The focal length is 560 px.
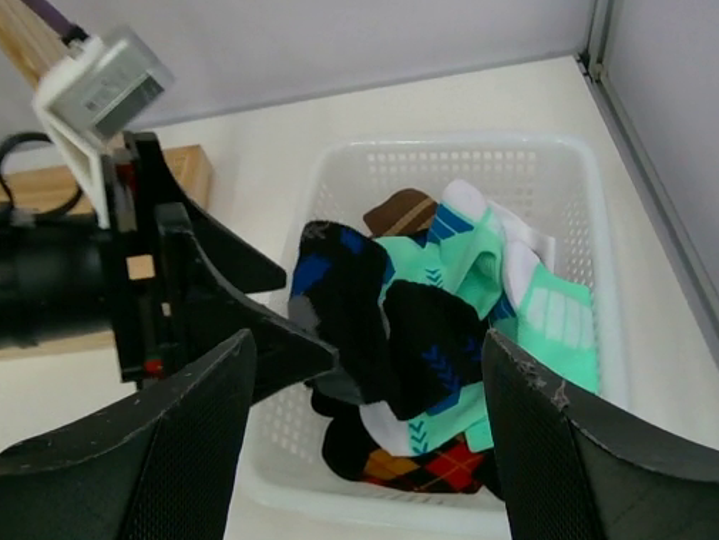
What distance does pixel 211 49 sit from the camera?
73.2 centimetres

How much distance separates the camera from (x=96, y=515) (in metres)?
0.07

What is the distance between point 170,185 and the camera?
1.013ft

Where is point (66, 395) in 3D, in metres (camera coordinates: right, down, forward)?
(-0.294, 0.126, 0.567)

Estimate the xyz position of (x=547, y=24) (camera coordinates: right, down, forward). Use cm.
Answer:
(25.0, -32.6, 72.6)

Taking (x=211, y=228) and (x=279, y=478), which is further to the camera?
(x=279, y=478)

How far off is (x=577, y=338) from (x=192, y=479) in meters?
0.34

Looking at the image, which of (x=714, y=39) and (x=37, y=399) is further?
(x=37, y=399)

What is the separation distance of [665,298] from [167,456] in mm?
526

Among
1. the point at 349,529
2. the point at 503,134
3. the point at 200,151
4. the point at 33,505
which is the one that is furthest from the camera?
the point at 200,151

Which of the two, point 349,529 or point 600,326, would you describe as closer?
point 600,326

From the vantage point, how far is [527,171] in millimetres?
520

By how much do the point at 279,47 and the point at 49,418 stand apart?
51.5 cm

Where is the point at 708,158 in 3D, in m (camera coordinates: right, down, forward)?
(0.338, -0.108, 0.523)

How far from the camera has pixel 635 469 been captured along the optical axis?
0.208 feet

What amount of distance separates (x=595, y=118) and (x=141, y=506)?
2.260ft

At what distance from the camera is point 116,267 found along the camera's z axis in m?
0.23

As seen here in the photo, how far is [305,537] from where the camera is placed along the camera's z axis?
45.1 centimetres

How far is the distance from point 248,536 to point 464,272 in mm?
278

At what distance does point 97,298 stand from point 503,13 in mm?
657

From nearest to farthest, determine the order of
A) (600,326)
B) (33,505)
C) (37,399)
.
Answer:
1. (33,505)
2. (600,326)
3. (37,399)

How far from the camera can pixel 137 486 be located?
77mm

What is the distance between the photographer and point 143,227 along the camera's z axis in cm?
26.7
